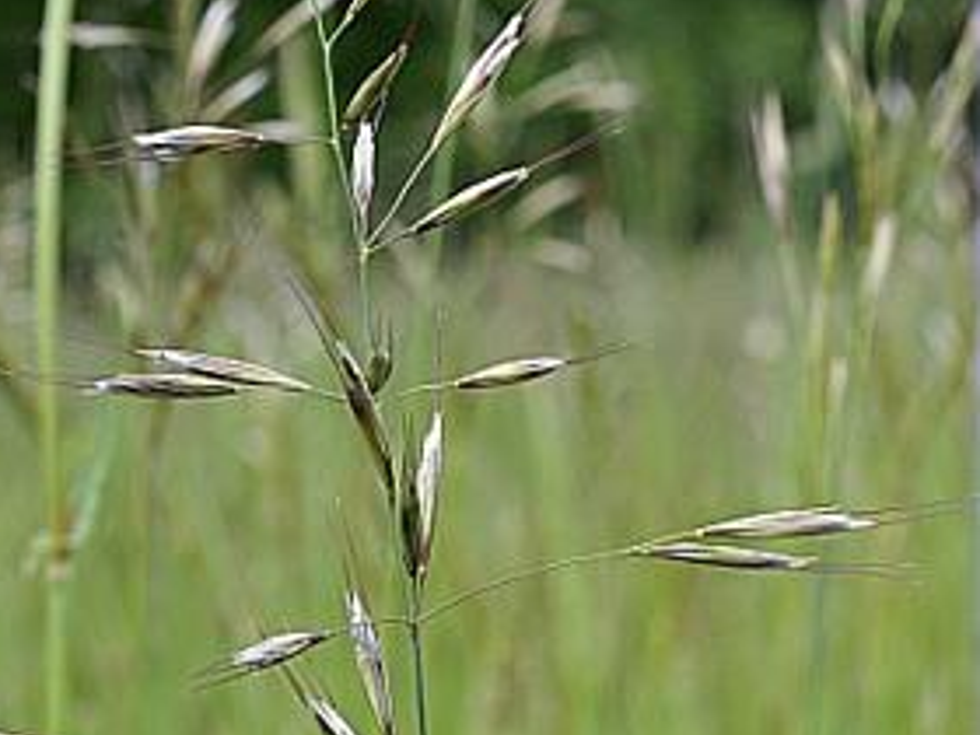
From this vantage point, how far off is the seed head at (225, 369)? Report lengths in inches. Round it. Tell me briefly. Estimated at 14 inches.
